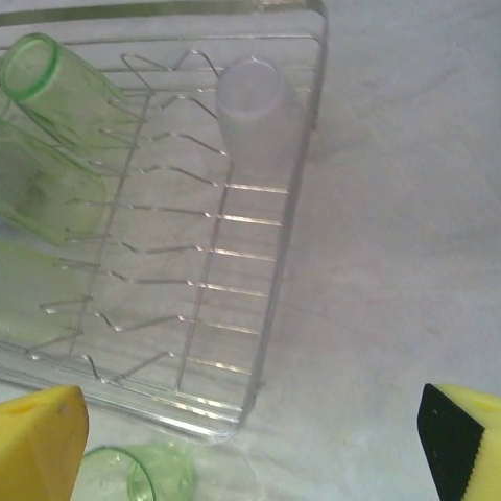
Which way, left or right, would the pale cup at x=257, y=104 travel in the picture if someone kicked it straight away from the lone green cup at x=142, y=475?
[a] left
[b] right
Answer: [b]
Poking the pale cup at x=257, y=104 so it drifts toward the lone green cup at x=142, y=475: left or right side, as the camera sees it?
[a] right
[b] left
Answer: [a]
